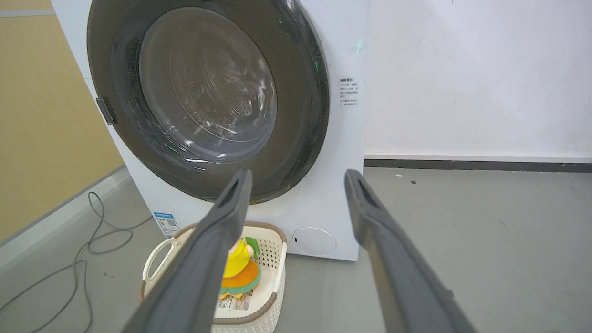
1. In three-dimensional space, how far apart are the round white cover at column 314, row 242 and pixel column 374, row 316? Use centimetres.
21.1 centimetres
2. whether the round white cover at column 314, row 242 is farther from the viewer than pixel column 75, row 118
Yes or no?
no
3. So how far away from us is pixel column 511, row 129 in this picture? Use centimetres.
84.6 centimetres
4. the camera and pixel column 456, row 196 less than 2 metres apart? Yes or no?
yes
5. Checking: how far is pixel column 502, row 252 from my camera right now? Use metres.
0.629 metres
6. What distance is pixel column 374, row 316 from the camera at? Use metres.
0.531 metres
